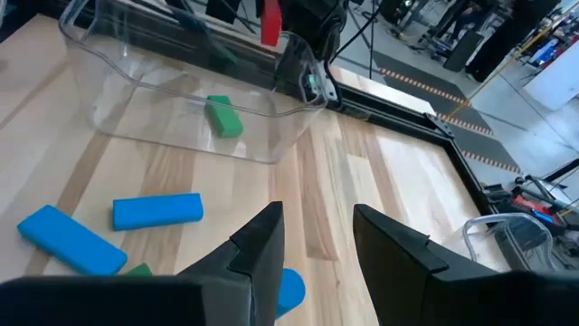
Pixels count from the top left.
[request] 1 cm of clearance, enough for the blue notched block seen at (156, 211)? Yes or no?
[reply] no
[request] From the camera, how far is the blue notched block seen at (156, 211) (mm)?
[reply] 263 mm
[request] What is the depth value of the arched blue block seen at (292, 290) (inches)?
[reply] 8.6 in
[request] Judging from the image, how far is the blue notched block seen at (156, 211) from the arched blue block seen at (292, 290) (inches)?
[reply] 5.6 in
